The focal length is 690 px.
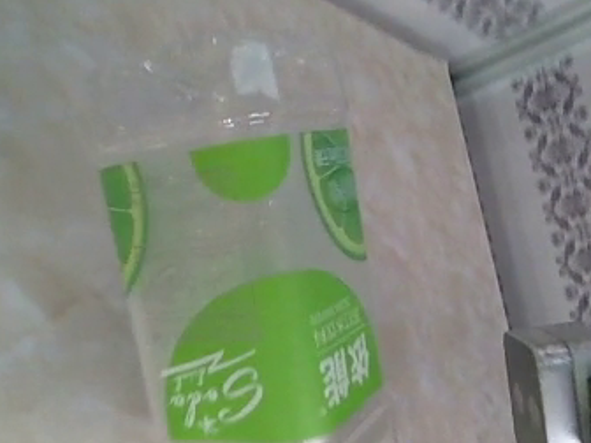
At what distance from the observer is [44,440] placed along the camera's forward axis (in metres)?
0.283

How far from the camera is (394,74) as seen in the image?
25.65 inches

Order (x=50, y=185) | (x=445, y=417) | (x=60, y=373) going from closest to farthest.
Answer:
(x=60, y=373) → (x=50, y=185) → (x=445, y=417)

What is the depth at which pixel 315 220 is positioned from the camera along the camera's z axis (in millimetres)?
165

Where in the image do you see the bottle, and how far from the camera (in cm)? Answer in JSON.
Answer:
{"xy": [257, 319], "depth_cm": 15.6}

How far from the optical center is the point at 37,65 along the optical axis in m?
0.345

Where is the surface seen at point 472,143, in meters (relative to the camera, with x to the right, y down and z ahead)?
(0.203, -0.088, 0.810)

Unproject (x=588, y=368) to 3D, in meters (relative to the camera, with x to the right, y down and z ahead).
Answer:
(0.077, 0.038, 0.177)

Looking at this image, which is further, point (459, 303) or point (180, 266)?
point (459, 303)

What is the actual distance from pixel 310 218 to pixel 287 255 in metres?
0.012

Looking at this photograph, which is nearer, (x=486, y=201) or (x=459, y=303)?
(x=459, y=303)

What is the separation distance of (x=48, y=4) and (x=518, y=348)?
0.951ft

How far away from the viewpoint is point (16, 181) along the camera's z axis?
0.315 m

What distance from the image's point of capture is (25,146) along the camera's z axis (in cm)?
32.4

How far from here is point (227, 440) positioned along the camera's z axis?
0.528ft

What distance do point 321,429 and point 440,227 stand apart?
19.28 inches

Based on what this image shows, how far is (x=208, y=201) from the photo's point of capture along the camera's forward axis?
0.155m

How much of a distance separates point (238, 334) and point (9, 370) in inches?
6.61
